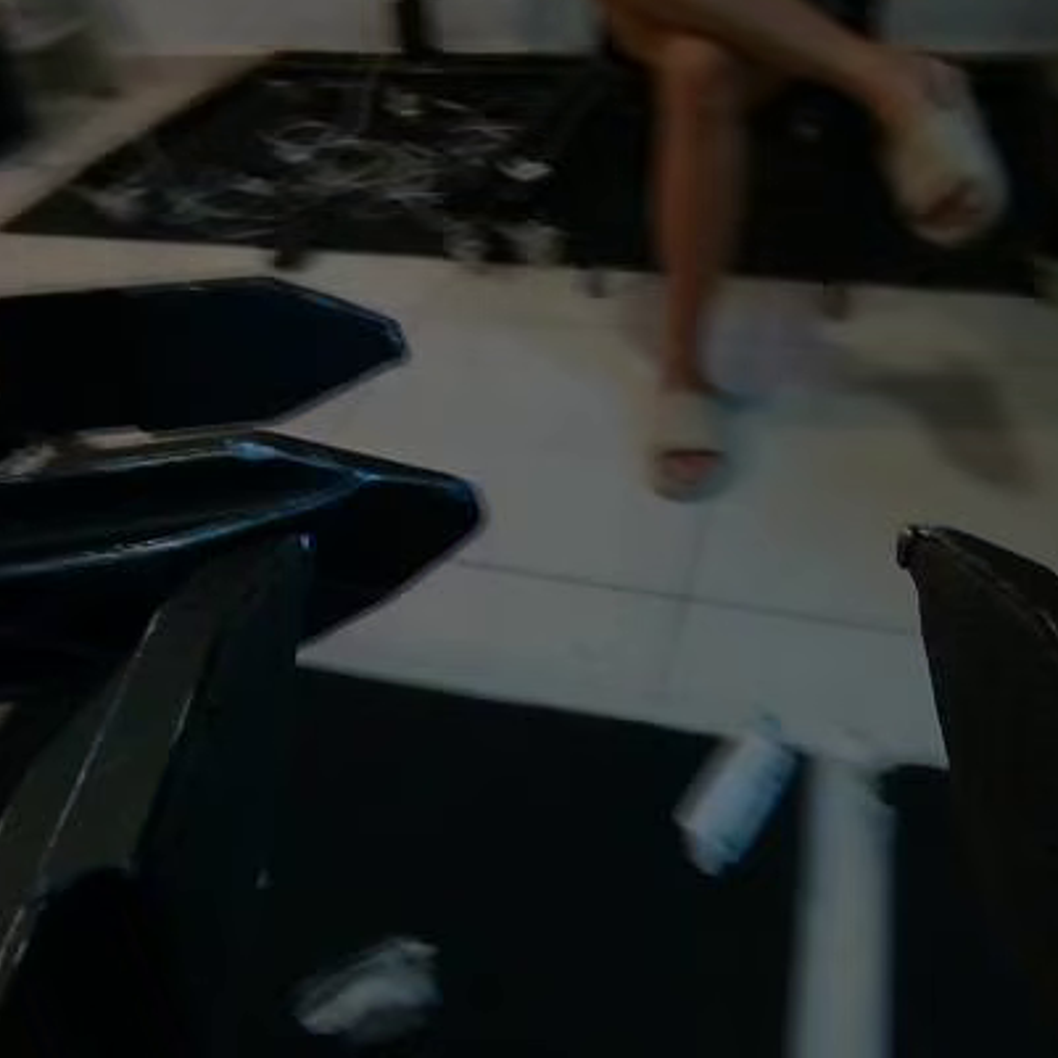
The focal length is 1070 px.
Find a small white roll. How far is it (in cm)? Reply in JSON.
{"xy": [737, 792], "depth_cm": 95.2}
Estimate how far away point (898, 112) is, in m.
1.14
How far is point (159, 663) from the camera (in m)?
0.08
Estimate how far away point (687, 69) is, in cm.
119.8
